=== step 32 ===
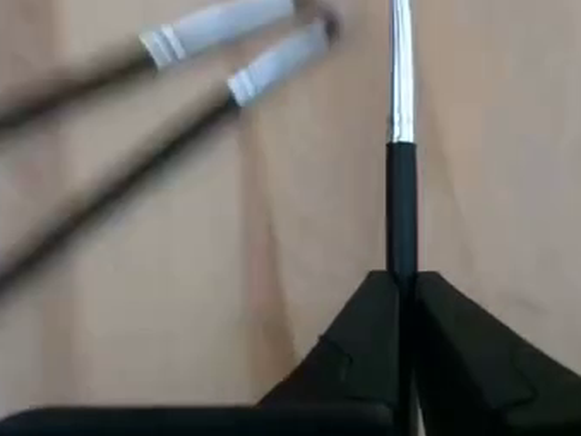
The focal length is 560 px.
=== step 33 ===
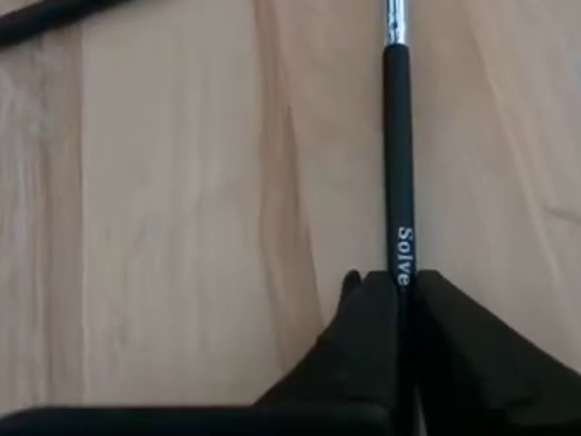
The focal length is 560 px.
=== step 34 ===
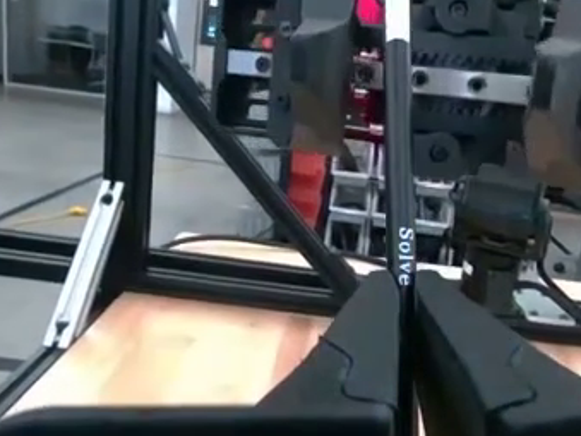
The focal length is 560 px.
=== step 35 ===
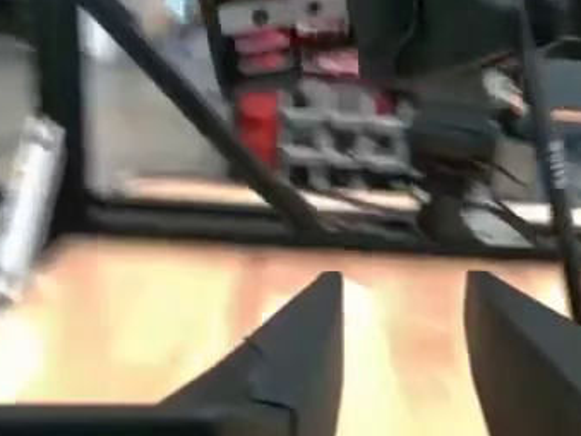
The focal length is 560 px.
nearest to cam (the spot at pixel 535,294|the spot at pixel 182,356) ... the spot at pixel 182,356
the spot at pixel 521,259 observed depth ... 54.3 cm
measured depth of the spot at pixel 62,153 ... 49.4 cm
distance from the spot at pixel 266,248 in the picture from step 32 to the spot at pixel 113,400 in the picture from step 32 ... 4.6 cm
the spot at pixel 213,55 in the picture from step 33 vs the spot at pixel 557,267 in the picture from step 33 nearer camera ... the spot at pixel 557,267 in the picture from step 33
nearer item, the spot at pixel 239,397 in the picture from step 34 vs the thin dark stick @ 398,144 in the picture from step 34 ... the thin dark stick @ 398,144 in the picture from step 34
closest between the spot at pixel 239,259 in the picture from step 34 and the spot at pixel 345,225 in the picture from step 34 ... the spot at pixel 239,259 in the picture from step 34
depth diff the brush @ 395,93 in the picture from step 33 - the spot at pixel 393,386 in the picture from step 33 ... 5.3 cm
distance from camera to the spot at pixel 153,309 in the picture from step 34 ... 51.8 cm
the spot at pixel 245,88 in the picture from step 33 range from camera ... 12.5 cm
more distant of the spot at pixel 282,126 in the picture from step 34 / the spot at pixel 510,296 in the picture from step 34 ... the spot at pixel 510,296 in the picture from step 34
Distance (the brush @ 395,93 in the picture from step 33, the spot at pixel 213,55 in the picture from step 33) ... 4.3 cm
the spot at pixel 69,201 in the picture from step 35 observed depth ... 51.7 cm
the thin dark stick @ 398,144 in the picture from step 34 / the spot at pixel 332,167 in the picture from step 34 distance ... 215.7 cm
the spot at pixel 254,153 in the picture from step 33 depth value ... 11.9 cm
